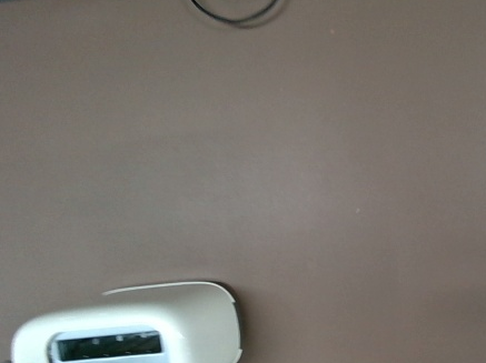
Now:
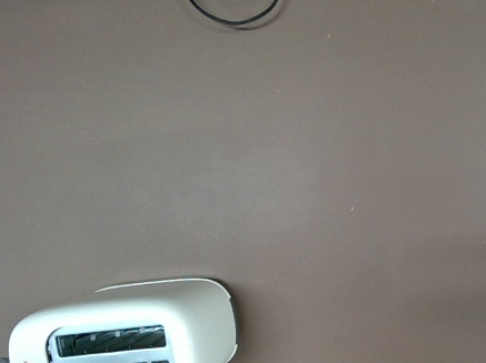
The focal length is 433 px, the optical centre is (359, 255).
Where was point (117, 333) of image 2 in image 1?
[119, 338]
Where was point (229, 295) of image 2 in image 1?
[233, 299]
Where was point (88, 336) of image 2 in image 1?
[91, 341]
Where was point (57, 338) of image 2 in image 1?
[58, 342]
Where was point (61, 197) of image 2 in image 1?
[70, 200]
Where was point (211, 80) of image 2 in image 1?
[215, 80]
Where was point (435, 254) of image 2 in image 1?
[445, 257]
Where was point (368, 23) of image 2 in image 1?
[374, 17]
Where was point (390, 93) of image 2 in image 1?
[397, 89]
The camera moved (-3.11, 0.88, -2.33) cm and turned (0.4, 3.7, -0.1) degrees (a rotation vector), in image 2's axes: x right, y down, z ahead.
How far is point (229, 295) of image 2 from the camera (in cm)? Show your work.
Match in image 1: (233, 299)
Lens distortion: small
With the camera's turn undone = (233, 299) rotated by (-0.4, -3.7, 0.1) degrees = (202, 303)
Parallax in x = 202 - 229 = -27 px
Pixels from centre = 202 - 359 = -157 px
Depth = (focal length * move right - pixels from centre * move ahead) / parallax = (433 * (-3.11) - (-157) * (-2.33)) / (-27) = (-1346.63 - 365.81) / (-27) = -1712.44 / (-27) = 63.4 cm
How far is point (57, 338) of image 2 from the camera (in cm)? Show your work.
Match in image 1: (58, 342)
Lens distortion: small
With the camera's turn undone = (58, 342) rotated by (-0.4, -3.7, 0.1) degrees = (14, 349)
Parallax in x = 14 - 57 = -43 px
Pixels from centre = 14 - 359 = -345 px
Depth = (focal length * move right - pixels from centre * move ahead) / parallax = (433 * (-3.11) - (-345) * (-2.33)) / (-43) = (-1346.63 - 803.85) / (-43) = -2150.48 / (-43) = 50.0 cm
